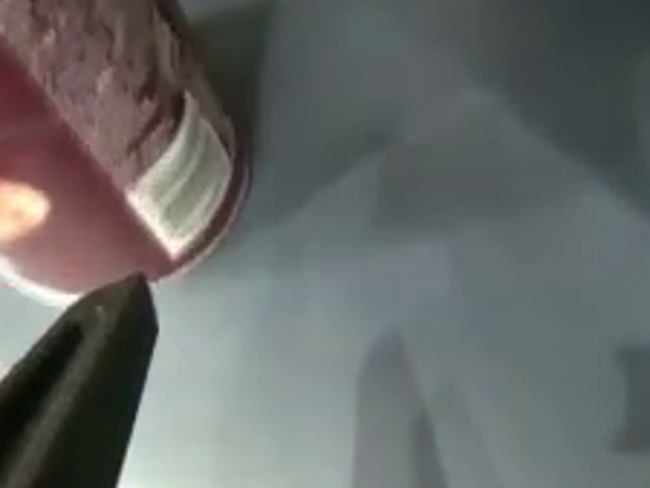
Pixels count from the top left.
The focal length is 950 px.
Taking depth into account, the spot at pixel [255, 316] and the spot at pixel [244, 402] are 21 mm apart.
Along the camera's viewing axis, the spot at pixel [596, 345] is 211 mm out.
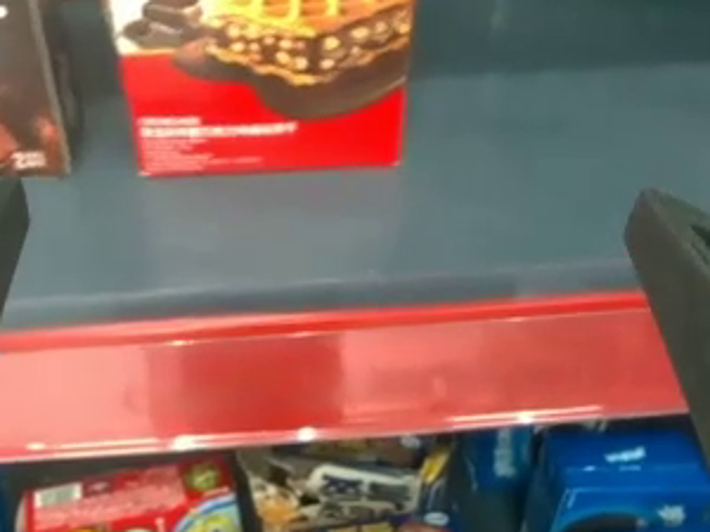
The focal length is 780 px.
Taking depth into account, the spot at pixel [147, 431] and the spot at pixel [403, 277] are 93 mm apart.
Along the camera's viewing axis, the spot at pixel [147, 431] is 241 mm out.
